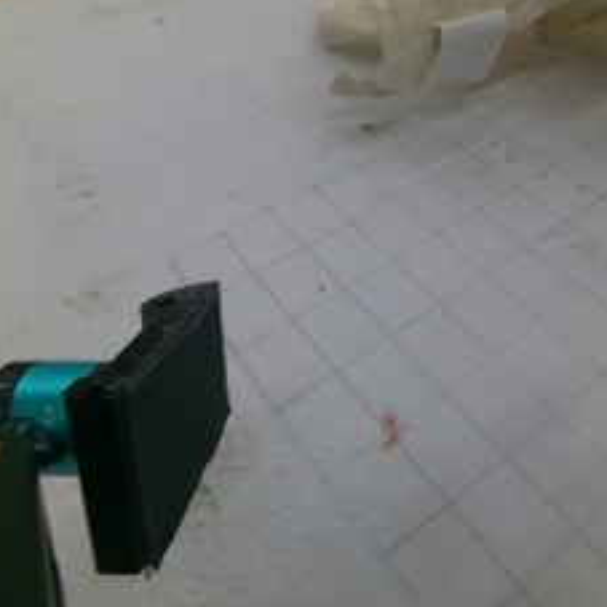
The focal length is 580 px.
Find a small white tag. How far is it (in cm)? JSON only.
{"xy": [471, 36], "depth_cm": 23.7}
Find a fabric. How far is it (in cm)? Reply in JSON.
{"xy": [383, 9], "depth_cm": 23.3}
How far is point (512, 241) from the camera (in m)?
0.198
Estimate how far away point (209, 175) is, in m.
0.226
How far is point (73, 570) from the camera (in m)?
0.133
